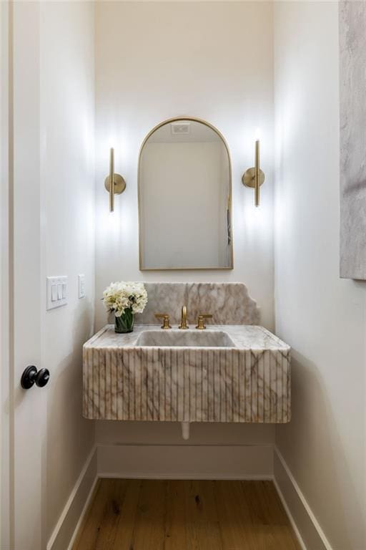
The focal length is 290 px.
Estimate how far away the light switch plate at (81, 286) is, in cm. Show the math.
Edge pixels: (81, 274), (81, 298)
Physical size ~ 12.0 cm
Apparent size = 298 - 274 = 24 px
Depth = focal length * physical size / apparent size = 290 * 12.0 / 24 = 145.0 cm
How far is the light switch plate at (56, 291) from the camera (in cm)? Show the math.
Edge pixels: (57, 276), (56, 308)
Physical size ~ 12.5 cm
Apparent size = sqrt((57 - 56)**2 + (308 - 276)**2) = 32 px
Depth = focal length * physical size / apparent size = 290 * 12.5 / 32 = 113.3 cm
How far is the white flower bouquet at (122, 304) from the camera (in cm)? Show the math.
Edge pixels: (124, 281), (124, 333)
Physical size ~ 26.1 cm
Apparent size = 333 - 281 = 52 px
Depth = focal length * physical size / apparent size = 290 * 26.1 / 52 = 145.6 cm
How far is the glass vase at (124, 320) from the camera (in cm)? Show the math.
Edge pixels: (126, 308), (126, 333)
Physical size ~ 13.0 cm
Apparent size = 333 - 308 = 25 px
Depth = focal length * physical size / apparent size = 290 * 13.0 / 25 = 150.8 cm
